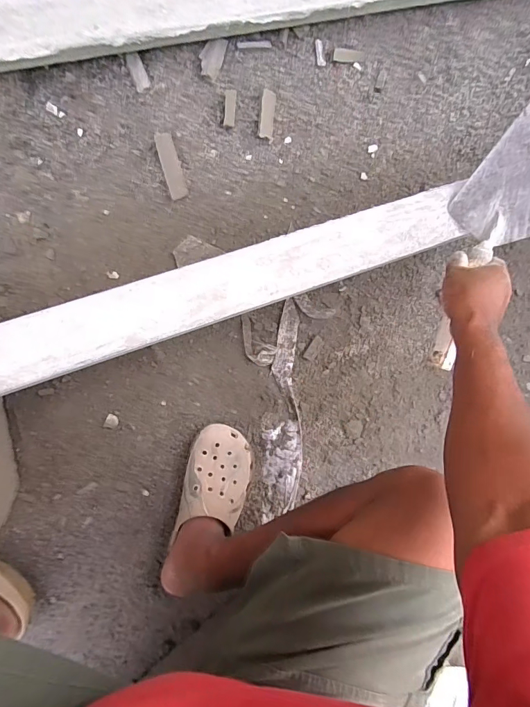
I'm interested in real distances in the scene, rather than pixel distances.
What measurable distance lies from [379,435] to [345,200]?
45.3cm

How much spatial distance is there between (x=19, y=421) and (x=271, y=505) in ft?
1.48

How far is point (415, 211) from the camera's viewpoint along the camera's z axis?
0.57m

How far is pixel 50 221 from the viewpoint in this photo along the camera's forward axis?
0.68m

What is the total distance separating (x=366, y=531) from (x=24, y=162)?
2.508ft

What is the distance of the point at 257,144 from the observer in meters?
0.73

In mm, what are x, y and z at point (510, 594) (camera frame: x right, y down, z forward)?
(149, 146, 242)

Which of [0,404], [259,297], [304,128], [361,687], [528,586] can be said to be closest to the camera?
[528,586]

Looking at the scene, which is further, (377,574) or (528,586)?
(377,574)

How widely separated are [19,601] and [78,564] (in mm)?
91

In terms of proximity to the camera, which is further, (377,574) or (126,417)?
(126,417)

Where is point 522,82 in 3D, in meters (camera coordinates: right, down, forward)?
(0.546, -0.574, 0.842)

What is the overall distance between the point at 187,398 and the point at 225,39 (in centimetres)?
62.3

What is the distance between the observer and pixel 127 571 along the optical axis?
69.0cm

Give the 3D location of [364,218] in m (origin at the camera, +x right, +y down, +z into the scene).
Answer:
(0.138, -0.187, 0.552)

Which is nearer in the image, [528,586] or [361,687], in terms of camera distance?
[528,586]

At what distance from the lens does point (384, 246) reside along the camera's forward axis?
1.813ft

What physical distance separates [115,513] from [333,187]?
0.71m

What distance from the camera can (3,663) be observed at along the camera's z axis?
1.329 ft

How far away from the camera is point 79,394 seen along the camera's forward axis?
2.177ft

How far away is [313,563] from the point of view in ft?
1.46

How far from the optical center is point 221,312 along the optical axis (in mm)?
503

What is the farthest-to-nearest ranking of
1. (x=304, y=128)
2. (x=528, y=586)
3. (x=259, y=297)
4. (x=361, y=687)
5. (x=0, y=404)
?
(x=304, y=128)
(x=0, y=404)
(x=259, y=297)
(x=361, y=687)
(x=528, y=586)
